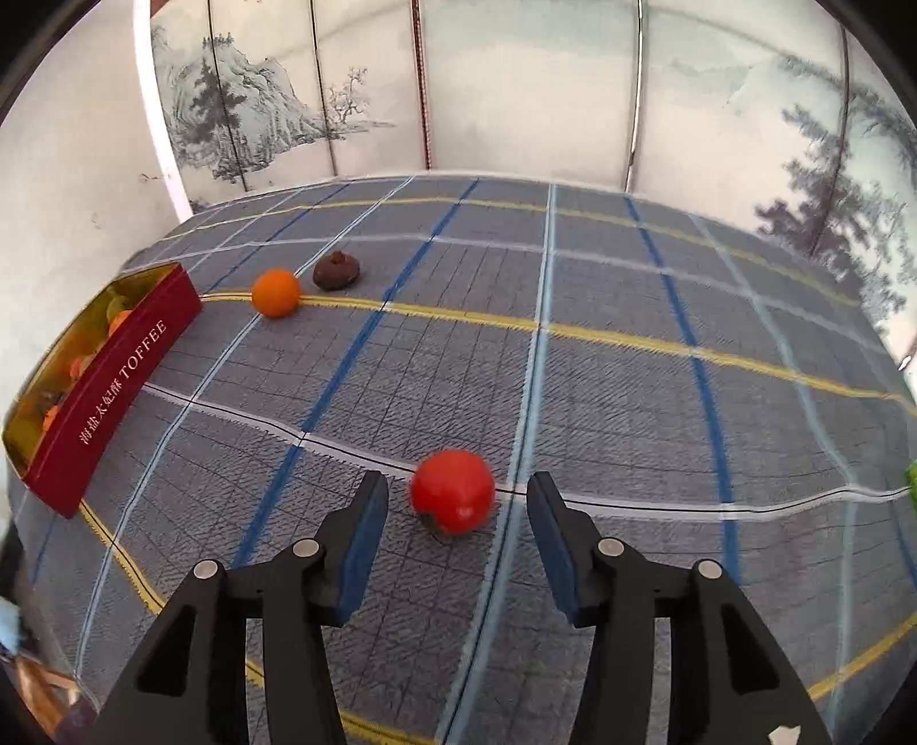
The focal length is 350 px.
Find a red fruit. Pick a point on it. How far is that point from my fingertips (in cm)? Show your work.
Where the fingertips would meet: at (458, 486), depth ≈ 12.9 cm
Red fruit: at (453, 491), depth ≈ 10.9 cm
Forward = object depth − fingertip depth = 10.9 − 12.9 = -2.0 cm
Right of the fingertips ≈ -0.2 cm
Down from the fingertips ≈ -0.4 cm
Total distance = √(forward² + right² + down²) = √((-2.0)² + (-0.2)² + (-0.4)²) = 2.0 cm
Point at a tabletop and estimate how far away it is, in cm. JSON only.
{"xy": [631, 402], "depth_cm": 17.0}
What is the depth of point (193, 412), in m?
0.179
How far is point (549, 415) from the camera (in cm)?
16.8
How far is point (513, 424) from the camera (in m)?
0.166
